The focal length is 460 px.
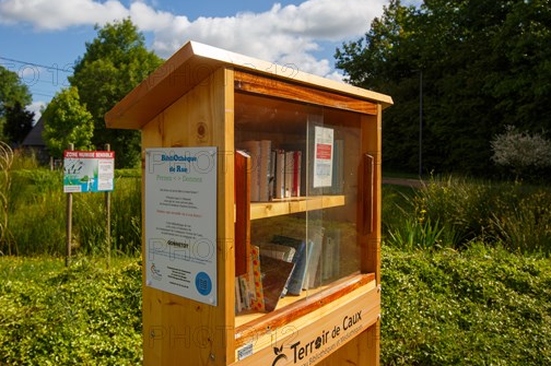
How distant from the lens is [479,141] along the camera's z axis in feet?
76.8

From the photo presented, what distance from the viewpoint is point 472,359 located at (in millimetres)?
3405

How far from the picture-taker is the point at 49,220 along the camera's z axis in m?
6.80

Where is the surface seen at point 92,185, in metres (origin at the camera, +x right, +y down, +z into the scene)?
(-2.20, 0.03, 5.43)

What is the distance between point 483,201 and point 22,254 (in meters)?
6.97

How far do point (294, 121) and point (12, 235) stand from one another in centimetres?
591

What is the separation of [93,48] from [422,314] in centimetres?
3861

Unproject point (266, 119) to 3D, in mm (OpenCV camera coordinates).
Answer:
(-43, -287, 2086)

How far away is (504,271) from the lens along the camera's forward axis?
454 centimetres

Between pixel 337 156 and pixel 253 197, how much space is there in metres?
0.59

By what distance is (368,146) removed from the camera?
96.4 inches

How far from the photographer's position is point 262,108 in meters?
2.01

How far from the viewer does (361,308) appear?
7.48ft

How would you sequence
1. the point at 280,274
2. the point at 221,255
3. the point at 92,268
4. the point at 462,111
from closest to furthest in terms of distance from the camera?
the point at 221,255 < the point at 280,274 < the point at 92,268 < the point at 462,111

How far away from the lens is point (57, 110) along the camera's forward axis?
96.2 feet

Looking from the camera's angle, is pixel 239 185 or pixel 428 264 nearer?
pixel 239 185

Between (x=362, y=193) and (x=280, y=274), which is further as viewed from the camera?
(x=362, y=193)

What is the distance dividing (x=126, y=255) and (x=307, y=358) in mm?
4467

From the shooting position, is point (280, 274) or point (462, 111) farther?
point (462, 111)

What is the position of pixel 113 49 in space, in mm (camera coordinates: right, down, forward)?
(-13004, -10675, 36432)

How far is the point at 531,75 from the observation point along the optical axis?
18.9m

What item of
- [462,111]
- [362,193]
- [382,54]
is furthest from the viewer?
[382,54]

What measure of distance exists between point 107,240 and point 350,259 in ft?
13.6
